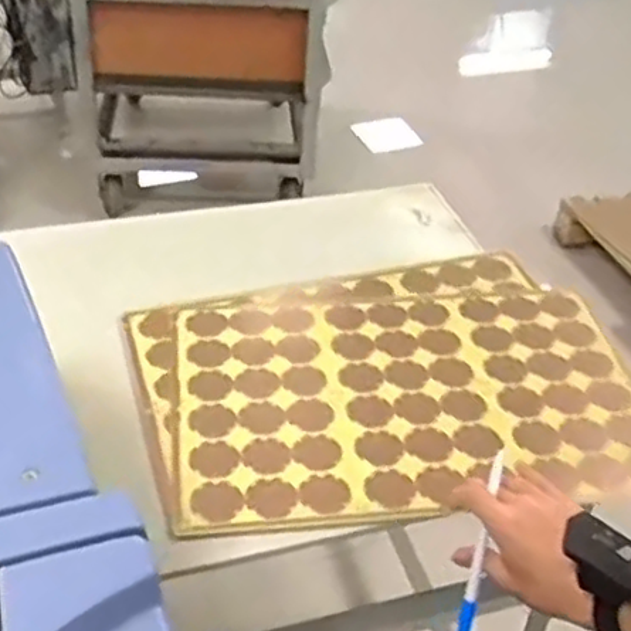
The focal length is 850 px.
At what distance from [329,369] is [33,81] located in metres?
1.983

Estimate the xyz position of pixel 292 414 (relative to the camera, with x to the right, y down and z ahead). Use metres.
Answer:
(-0.022, 0.095, 0.819)

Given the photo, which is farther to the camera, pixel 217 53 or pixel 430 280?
pixel 217 53

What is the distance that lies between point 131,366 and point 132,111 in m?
1.980

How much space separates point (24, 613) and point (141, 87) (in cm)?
196.4

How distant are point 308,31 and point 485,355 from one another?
4.411 feet

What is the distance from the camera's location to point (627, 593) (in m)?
0.576

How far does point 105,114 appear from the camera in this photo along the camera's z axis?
2.262m

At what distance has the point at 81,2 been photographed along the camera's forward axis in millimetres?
1982

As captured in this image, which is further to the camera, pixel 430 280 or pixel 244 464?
pixel 430 280

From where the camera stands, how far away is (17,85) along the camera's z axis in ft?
8.133

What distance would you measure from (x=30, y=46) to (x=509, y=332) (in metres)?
2.051

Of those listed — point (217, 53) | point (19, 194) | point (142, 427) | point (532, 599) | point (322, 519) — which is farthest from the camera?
point (19, 194)

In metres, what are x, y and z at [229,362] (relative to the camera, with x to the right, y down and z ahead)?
(-0.089, 0.048, 0.875)

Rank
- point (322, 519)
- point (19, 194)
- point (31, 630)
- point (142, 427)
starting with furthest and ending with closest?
point (19, 194), point (142, 427), point (322, 519), point (31, 630)

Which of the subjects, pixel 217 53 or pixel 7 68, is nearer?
pixel 217 53

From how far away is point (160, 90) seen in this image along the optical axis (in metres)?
2.278

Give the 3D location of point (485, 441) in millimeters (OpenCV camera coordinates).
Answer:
(160, 119, 805)

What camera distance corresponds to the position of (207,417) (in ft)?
2.656

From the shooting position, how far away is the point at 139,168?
2277 mm

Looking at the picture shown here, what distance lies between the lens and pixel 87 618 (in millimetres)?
417

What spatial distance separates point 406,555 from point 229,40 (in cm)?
130.6

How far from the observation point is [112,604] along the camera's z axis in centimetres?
42.4
